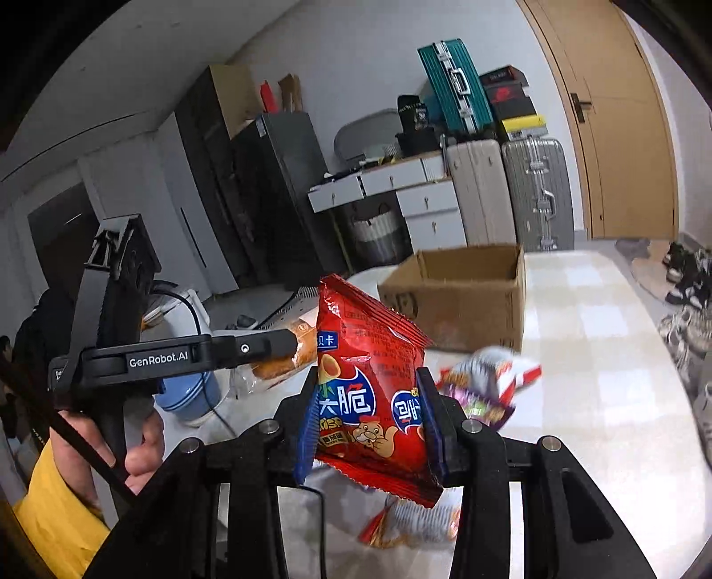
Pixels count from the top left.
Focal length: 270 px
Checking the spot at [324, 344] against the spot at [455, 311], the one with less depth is the spot at [324, 344].
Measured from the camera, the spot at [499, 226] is 1.373 meters away.
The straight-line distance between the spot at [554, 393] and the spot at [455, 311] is 0.162 meters.
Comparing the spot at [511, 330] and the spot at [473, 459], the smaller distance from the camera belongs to the spot at [473, 459].
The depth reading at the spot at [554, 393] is 0.243 meters.
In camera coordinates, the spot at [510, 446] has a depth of 0.066 meters.
